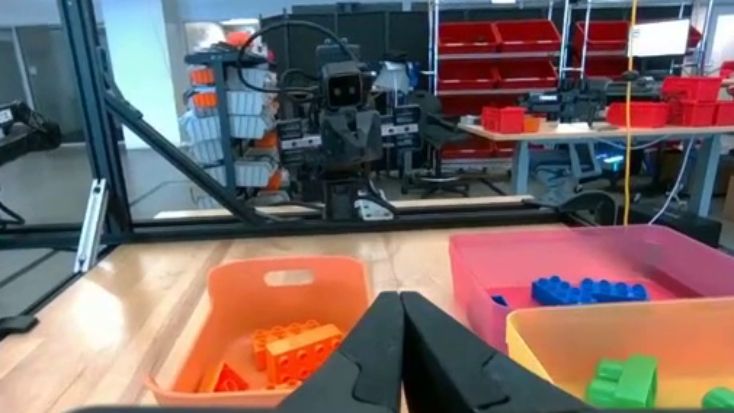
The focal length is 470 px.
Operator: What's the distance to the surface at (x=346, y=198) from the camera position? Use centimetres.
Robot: 75 cm
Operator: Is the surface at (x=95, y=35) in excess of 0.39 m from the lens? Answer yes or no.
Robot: Yes
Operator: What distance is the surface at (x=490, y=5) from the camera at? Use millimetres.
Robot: 4425 mm
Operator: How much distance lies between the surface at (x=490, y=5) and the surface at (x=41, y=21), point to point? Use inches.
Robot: 159 in
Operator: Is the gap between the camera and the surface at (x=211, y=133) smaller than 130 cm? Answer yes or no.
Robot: No
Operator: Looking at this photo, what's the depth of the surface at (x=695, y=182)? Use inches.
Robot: 116 in
